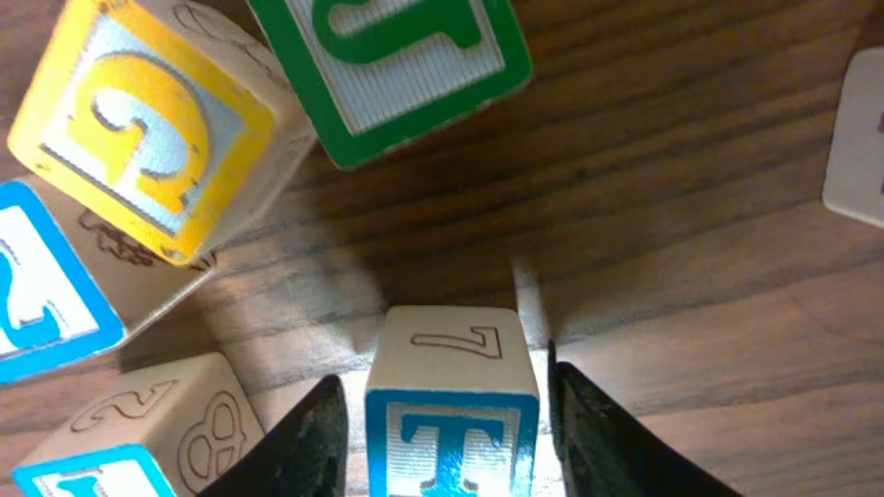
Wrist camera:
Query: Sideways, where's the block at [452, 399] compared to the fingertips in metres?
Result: Right by 0.003 m.
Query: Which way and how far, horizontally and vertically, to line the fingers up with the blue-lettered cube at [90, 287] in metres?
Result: Left by 0.056 m, then up by 0.035 m.
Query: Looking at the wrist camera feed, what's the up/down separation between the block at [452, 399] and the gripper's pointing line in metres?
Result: Up by 0.017 m.
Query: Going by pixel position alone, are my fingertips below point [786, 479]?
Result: No.
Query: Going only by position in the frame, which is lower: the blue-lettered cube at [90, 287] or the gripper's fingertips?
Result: The gripper's fingertips.
